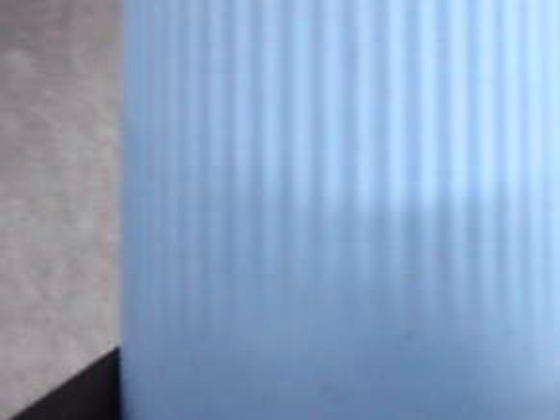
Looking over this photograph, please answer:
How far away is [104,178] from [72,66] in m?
0.040

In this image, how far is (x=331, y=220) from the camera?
9.1 cm

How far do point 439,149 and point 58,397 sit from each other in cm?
5.7

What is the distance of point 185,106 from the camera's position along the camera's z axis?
98mm

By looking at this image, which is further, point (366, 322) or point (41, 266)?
point (41, 266)

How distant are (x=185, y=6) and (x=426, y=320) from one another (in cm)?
4.4

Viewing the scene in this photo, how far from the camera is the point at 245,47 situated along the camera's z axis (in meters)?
0.094

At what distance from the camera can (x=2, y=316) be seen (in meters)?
0.298

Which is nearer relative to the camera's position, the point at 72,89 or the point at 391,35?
the point at 391,35

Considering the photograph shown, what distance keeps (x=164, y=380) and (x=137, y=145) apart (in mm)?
27

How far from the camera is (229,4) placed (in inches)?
3.73

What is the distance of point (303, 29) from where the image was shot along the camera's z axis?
92 mm

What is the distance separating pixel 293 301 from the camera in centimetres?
9.2

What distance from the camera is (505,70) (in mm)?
93

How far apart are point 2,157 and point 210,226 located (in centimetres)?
22.3

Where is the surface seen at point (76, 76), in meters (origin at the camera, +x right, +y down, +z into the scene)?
(-0.071, -0.047, 0.312)

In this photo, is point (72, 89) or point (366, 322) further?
point (72, 89)

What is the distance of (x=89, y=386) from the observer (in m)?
0.115

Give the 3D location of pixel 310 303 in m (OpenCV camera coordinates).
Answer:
(0.003, 0.010, 0.091)

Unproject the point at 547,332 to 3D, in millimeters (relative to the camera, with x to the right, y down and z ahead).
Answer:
(29, 14, 95)
